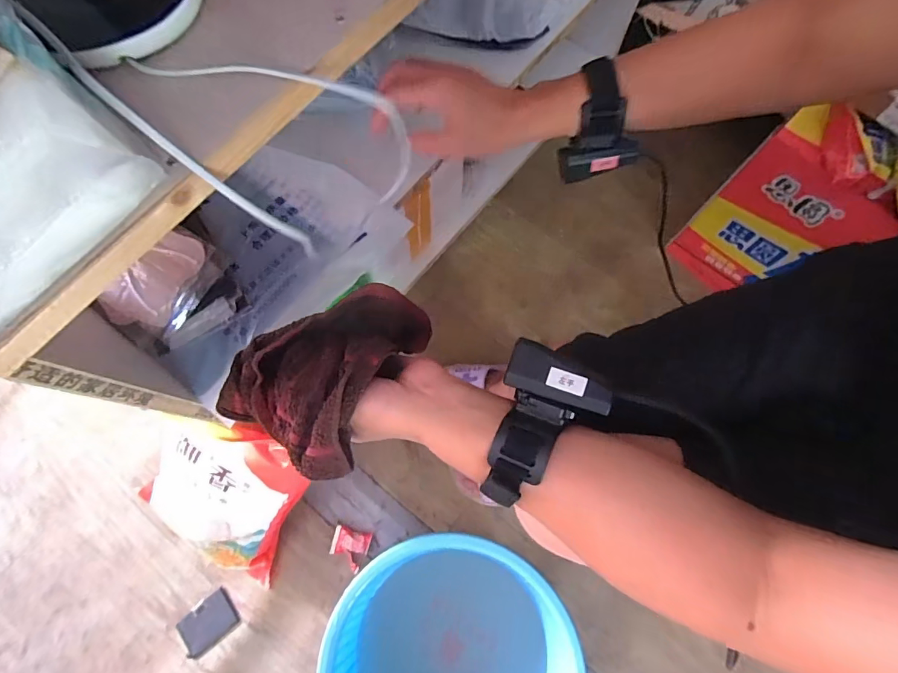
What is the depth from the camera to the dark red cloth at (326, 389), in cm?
33.7
